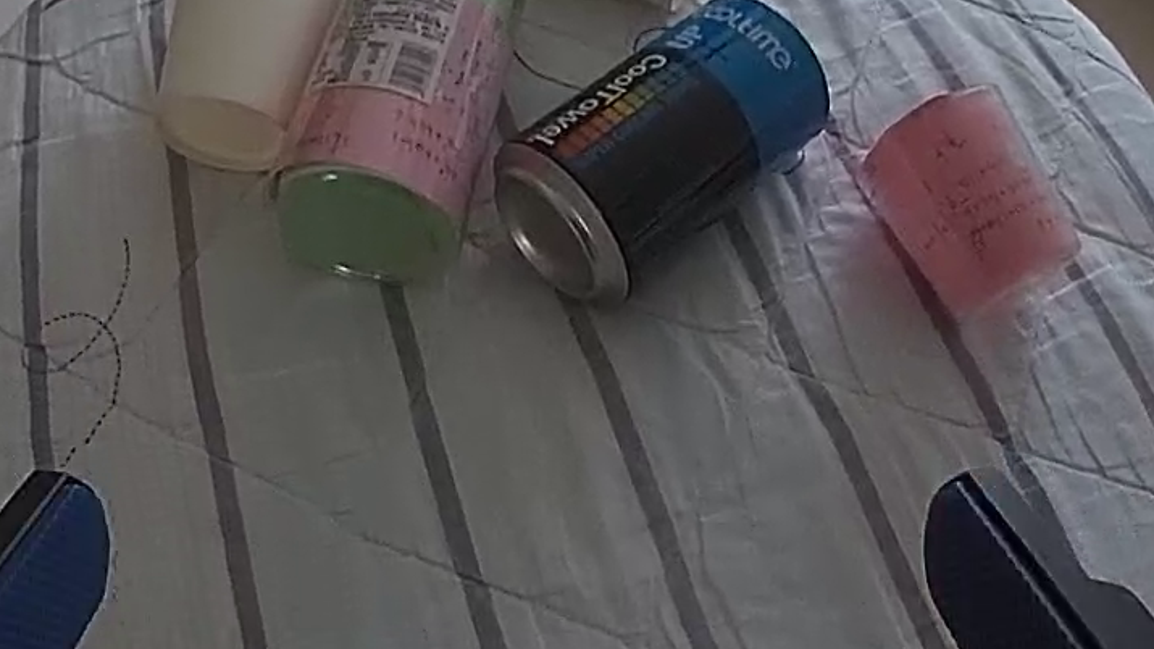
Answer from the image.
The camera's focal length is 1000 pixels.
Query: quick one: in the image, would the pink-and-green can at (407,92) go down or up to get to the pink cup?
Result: down
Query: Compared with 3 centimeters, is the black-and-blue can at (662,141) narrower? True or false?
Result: false
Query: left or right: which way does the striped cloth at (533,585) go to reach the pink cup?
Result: right
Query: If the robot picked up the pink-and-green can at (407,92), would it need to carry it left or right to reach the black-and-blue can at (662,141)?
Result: right
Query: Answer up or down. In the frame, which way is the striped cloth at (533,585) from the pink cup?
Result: down
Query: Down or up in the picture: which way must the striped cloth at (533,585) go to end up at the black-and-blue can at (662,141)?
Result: up
